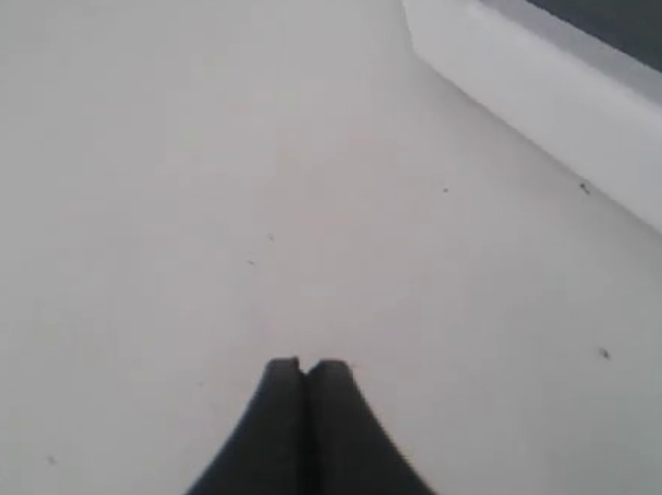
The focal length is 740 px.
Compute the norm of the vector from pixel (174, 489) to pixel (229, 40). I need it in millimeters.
277 mm

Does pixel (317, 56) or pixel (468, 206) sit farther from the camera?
Pixel (317, 56)

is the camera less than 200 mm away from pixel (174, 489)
Nope

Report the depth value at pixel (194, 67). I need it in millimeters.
420 mm

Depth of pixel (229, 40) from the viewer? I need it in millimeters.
431 mm

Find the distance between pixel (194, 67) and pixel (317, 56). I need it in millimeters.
76 mm

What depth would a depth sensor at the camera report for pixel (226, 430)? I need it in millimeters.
248 mm

